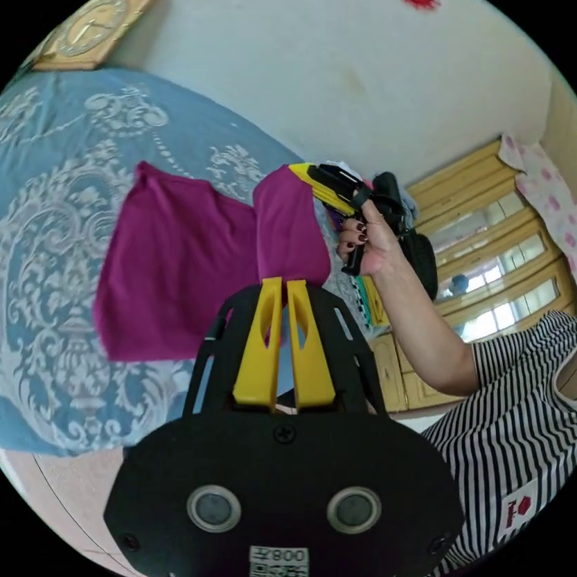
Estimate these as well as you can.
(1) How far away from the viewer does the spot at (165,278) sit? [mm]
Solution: 432 mm
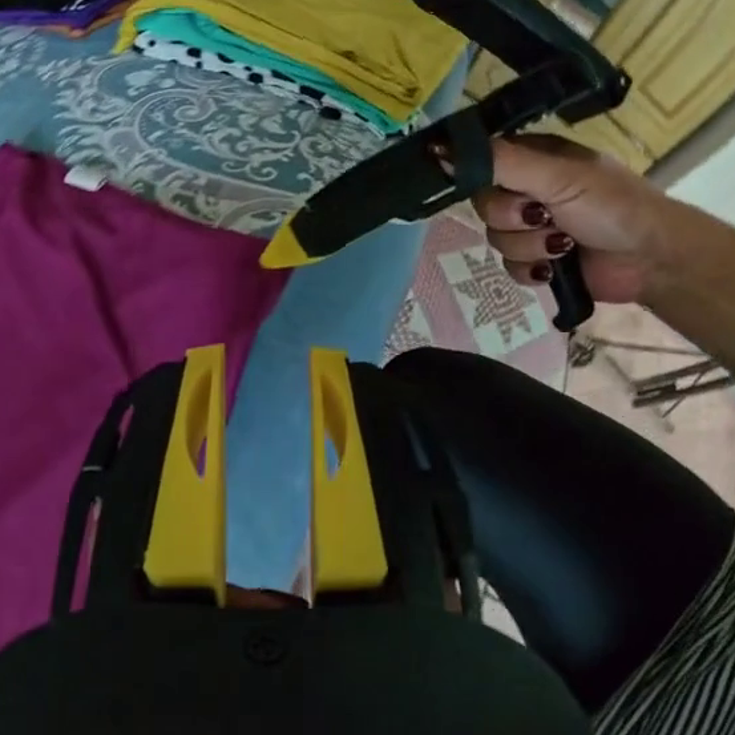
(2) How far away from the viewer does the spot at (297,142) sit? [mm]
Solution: 529 mm
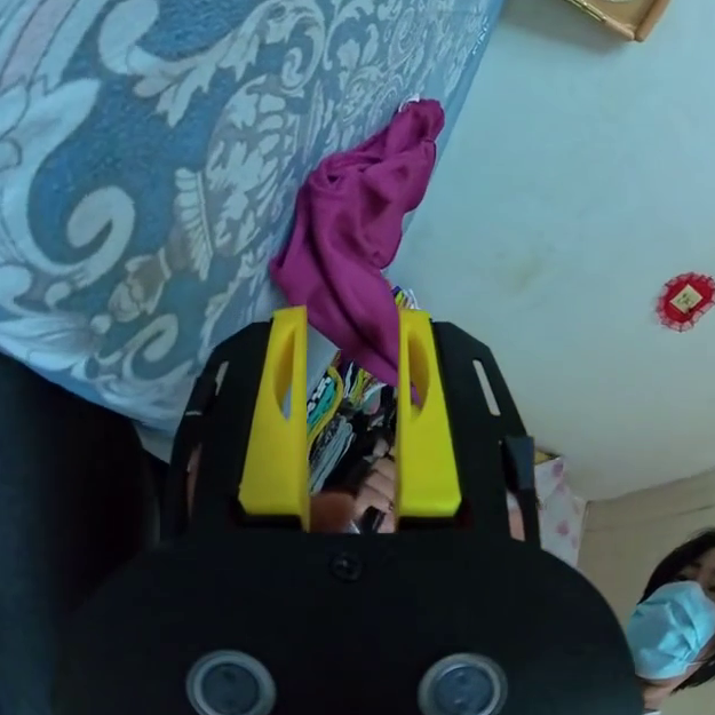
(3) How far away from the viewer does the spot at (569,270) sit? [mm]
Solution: 1696 mm
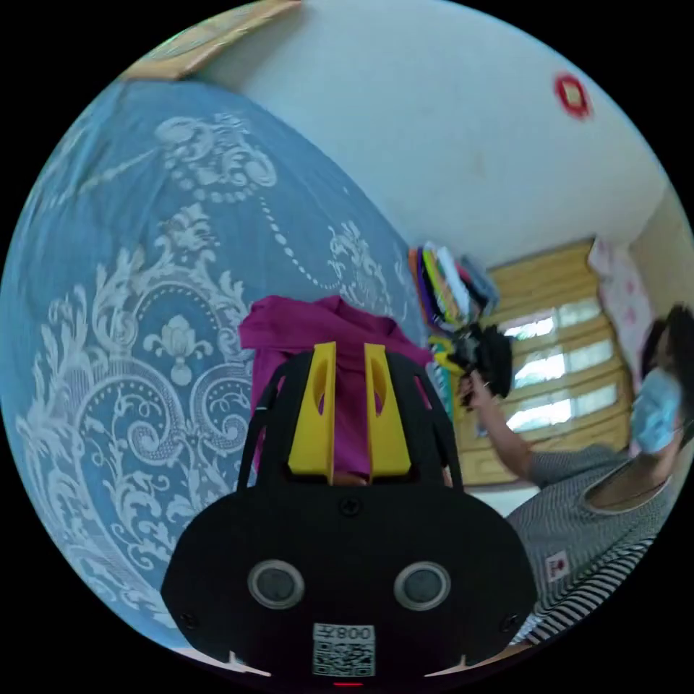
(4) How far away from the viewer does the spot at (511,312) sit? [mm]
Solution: 2227 mm
